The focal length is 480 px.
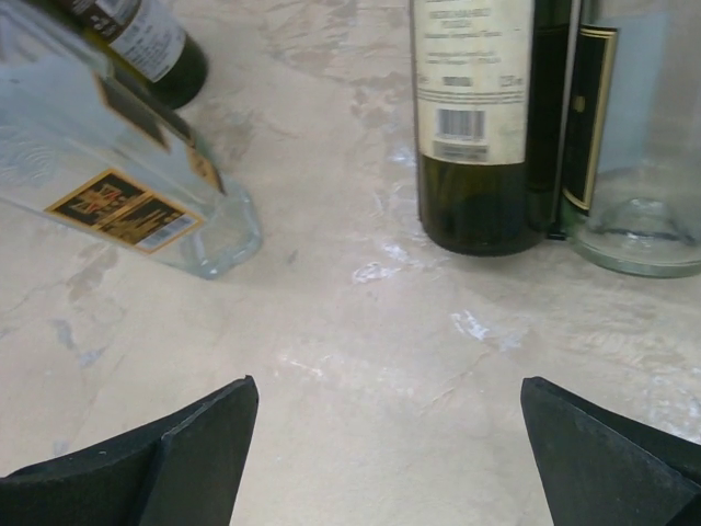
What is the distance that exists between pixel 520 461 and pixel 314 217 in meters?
0.213

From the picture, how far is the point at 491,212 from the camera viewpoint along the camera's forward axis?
0.234 meters

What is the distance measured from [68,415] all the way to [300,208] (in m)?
0.244

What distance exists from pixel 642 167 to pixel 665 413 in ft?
0.431

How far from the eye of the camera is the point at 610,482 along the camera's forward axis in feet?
0.273

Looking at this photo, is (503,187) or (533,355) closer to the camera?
(503,187)

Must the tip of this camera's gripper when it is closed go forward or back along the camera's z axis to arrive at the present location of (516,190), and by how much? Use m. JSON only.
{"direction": "forward", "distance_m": 0.082}

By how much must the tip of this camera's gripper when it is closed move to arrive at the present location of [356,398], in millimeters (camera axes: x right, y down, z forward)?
(-8, 48, 156)

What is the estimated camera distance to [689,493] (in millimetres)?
60

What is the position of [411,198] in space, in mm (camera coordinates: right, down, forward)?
(43, -45, 329)

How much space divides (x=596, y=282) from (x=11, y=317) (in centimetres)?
48.4

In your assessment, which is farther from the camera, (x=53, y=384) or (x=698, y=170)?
(x=53, y=384)

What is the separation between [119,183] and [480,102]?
18.6cm

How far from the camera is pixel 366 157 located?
1.164ft

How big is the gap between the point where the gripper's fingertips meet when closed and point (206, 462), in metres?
0.058

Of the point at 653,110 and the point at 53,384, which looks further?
the point at 53,384

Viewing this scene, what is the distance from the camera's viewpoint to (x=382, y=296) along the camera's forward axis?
0.315 metres

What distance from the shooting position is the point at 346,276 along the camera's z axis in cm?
33.0

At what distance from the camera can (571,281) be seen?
10.63 inches

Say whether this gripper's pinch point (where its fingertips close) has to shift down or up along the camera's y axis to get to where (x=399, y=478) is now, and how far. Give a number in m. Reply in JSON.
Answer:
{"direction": "down", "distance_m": 0.089}

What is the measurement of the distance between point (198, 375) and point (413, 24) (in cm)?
27.1

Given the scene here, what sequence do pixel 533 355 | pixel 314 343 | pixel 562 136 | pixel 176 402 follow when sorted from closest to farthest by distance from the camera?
pixel 562 136
pixel 533 355
pixel 314 343
pixel 176 402

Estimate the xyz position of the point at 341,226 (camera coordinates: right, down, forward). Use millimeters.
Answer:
(-6, -26, 345)

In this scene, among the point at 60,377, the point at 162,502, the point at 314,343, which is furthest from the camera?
the point at 60,377

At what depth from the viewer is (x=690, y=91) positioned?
17.7 centimetres

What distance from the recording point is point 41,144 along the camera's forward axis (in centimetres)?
22.6

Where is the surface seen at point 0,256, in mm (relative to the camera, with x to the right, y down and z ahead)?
(-332, -6, 483)
